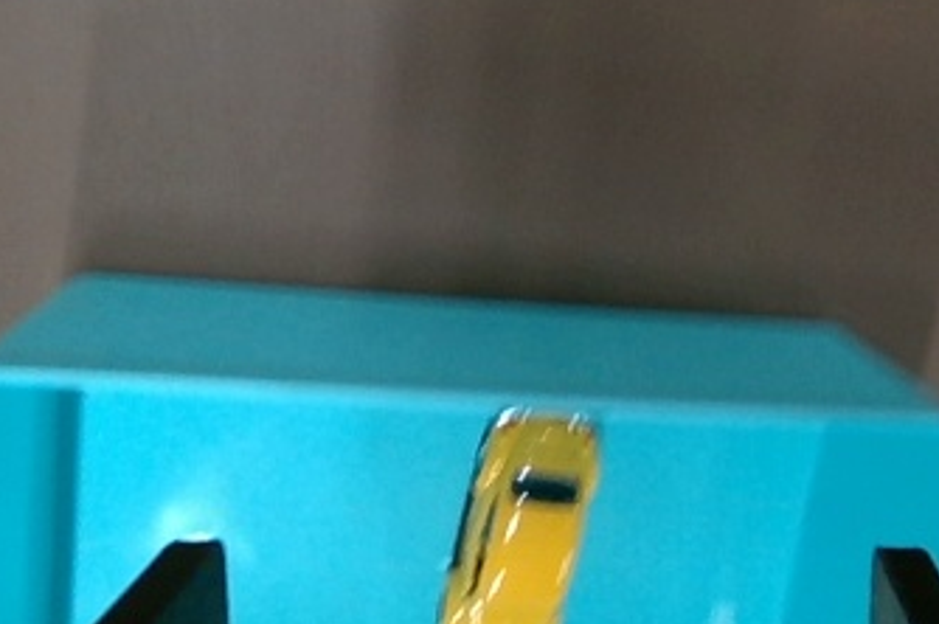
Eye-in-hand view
| depth at the bin at x=136, y=453 | 39.7 centimeters |
| the bin at x=136, y=453 lateral offset | 16.8 centimeters left |
